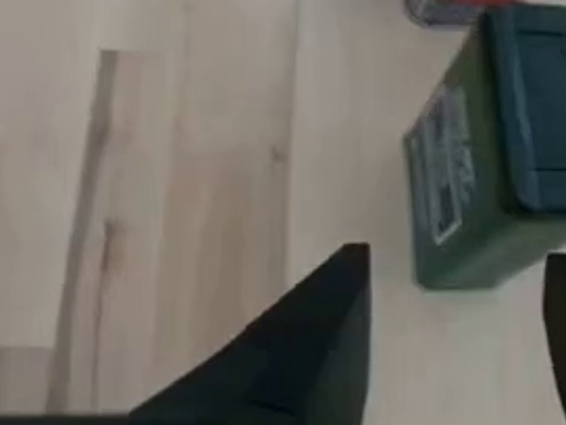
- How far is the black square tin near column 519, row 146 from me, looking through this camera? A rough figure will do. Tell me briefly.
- Its depth is about 151 mm.
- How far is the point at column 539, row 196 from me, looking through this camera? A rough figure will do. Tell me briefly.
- Its depth is about 147 mm.
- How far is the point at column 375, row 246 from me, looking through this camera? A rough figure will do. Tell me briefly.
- Its depth is about 225 mm.
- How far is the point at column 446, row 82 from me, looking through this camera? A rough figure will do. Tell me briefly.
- Its depth is about 189 mm.
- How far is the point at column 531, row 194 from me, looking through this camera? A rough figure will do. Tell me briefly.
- Its depth is about 147 mm.
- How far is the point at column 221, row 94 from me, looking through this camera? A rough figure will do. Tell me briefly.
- Its depth is about 400 mm.
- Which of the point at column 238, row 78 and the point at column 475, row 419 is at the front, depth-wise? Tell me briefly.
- The closer one is the point at column 475, row 419.
